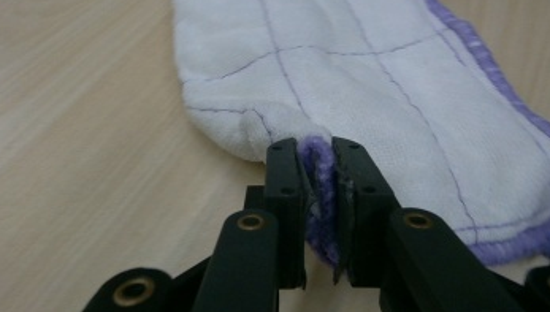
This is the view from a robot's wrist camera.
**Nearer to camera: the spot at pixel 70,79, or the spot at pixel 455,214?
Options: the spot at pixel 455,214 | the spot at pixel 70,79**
the spot at pixel 455,214

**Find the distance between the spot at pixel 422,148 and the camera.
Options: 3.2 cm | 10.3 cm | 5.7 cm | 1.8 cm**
10.3 cm

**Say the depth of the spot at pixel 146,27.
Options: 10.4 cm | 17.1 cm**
17.1 cm

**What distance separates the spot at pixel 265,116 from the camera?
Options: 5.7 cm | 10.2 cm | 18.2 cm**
10.2 cm

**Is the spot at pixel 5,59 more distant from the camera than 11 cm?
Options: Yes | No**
Yes

